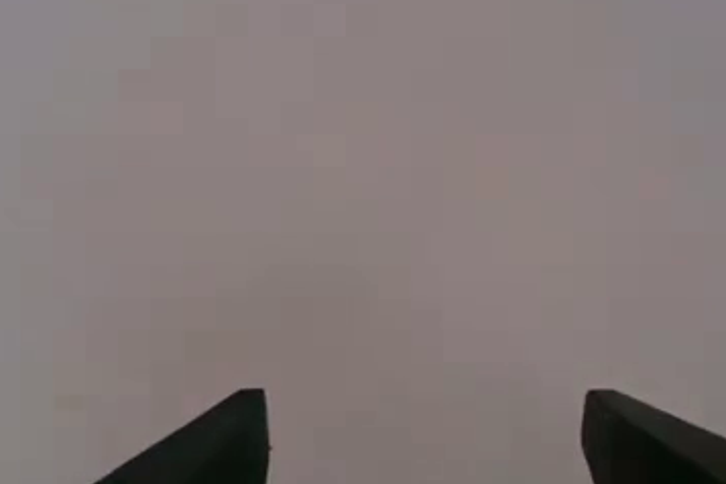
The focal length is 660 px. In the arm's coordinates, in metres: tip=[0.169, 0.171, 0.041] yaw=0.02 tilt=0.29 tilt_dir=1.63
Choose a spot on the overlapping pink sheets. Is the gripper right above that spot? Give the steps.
Overlapping pink sheets: pixel (336, 163)
Going straight down, the gripper lands at: (421, 367)
Offset right in the image ≈ -0.020 m
Offset up in the image ≈ 0.048 m
Image right, in the arm's axes = (cos(yaw), sin(yaw)) = (cos(0.02), sin(0.02)) = (1.000, 0.020)
Image up, in the arm's axes = (-sin(yaw), cos(yaw)) = (-0.020, 1.000)
Move = offset right × image right + offset up × image up = -0.020 × (1.000, 0.020) + 0.048 × (-0.020, 1.000) = (-0.021, 0.048) m
New position = tip + move = (0.169, 0.171) + (-0.021, 0.048) = (0.148, 0.219) m
Length of the move = √((-0.021)² + 0.048²) = 0.052 m
Lined up (within 0.02 m)? 0.052 ≥ 0.02, so no
